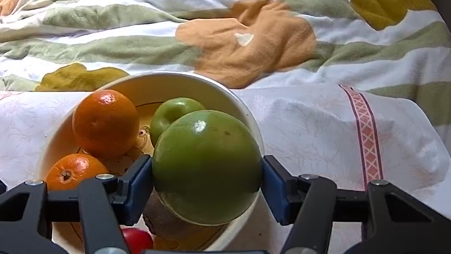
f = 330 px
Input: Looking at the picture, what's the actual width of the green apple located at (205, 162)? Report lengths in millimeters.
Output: 43 mm
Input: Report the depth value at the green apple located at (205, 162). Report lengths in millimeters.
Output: 118 mm
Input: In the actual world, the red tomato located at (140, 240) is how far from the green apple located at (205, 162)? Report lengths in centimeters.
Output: 13.6 cm
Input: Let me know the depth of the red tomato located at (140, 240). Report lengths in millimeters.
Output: 214 mm
